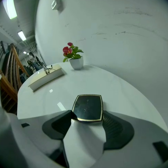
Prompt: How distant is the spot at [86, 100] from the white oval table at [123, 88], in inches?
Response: 5.7

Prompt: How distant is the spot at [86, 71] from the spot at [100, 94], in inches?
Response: 6.4

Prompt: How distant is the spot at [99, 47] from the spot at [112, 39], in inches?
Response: 3.1

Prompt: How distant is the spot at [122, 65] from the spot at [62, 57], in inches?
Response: 25.6

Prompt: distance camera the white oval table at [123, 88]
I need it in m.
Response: 0.157

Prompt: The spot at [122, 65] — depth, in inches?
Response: 7.7

